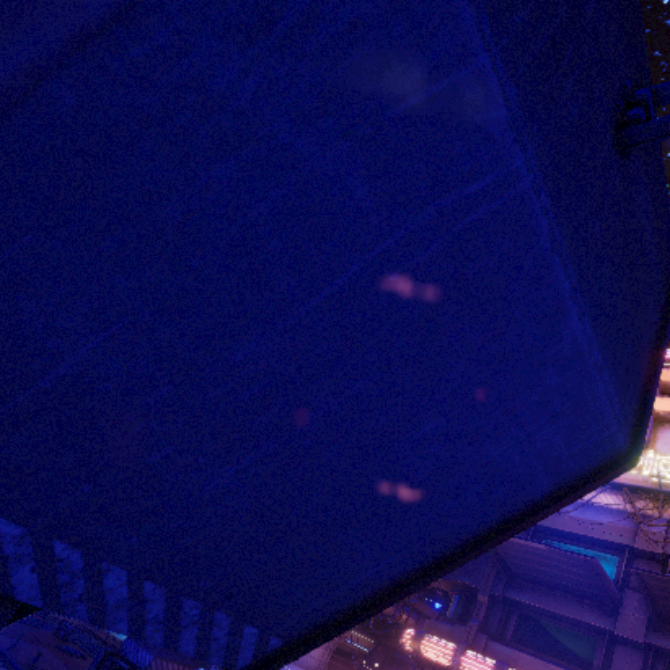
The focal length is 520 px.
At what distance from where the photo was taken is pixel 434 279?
3.33 meters

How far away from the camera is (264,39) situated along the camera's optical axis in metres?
2.55

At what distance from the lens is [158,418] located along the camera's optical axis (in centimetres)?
353

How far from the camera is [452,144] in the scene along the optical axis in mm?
2909

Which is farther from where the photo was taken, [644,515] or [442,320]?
[644,515]

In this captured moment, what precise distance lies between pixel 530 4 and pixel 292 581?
4766 millimetres

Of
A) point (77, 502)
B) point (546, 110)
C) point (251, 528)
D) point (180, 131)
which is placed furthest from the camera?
point (251, 528)

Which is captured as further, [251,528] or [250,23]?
[251,528]

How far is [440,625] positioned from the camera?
18.6 m

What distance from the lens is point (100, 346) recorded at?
10.5 feet

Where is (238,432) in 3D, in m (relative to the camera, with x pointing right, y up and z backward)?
(-0.65, -0.70, -3.71)

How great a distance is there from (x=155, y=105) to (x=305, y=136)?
2.20 ft

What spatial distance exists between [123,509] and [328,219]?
259 cm

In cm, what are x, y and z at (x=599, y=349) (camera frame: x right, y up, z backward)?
(214, -12, -399)

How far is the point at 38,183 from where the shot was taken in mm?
2715

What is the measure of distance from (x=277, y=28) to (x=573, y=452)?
4.01 meters

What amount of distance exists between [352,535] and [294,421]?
1551mm

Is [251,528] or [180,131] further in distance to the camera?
[251,528]

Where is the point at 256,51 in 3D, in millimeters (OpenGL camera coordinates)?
(-320, 1230, -2568)

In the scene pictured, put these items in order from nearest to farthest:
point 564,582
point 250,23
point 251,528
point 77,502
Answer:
point 250,23, point 77,502, point 251,528, point 564,582

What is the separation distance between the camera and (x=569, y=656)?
15.8m

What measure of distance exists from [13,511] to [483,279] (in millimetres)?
3520

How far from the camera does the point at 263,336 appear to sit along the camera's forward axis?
3340 millimetres
